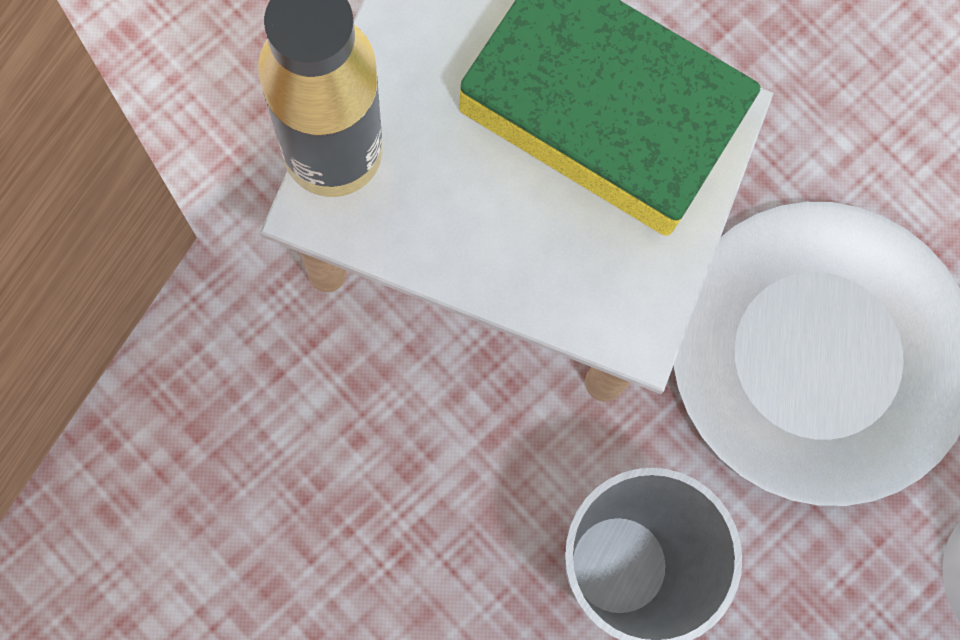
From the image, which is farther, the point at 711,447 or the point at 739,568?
the point at 711,447

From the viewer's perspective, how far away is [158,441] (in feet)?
2.223

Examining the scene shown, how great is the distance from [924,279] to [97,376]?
40.4 cm

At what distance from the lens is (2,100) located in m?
0.431

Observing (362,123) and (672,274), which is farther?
(672,274)

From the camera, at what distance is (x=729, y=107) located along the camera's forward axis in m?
0.586

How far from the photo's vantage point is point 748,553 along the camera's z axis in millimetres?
678

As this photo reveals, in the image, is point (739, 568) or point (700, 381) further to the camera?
point (700, 381)

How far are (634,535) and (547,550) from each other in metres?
0.042

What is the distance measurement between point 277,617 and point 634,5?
1.169 ft

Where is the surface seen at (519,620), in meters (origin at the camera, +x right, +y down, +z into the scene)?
(0.019, 0.142, 0.667)

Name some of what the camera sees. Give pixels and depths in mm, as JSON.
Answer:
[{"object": "sponge", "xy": [609, 102], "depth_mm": 584}, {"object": "plate", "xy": [824, 354], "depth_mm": 696}]

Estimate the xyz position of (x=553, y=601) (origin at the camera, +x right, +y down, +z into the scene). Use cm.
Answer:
(3.5, 13.3, 67.0)

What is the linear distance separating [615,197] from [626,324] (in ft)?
0.176

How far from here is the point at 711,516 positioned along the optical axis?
58.7 centimetres

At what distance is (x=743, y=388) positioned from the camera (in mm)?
691

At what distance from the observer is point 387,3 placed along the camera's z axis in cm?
62.2

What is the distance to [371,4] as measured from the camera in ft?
2.039
